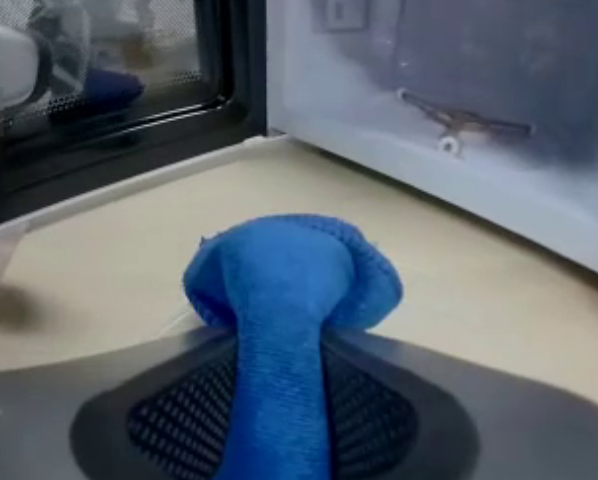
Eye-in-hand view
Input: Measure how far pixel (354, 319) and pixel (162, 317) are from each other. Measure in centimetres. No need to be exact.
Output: Approximately 10 centimetres.
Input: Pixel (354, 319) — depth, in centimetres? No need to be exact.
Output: The depth is 12 centimetres.
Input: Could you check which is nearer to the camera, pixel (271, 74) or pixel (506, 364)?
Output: Pixel (506, 364), it seems.
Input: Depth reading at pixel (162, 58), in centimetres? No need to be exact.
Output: Estimated at 19 centimetres.
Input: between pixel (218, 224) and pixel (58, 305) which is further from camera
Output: Farther: pixel (218, 224)
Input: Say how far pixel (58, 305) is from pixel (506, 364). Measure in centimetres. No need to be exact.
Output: Best guess: 25 centimetres.
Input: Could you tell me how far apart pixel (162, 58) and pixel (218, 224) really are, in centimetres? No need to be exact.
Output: Looks like 14 centimetres.
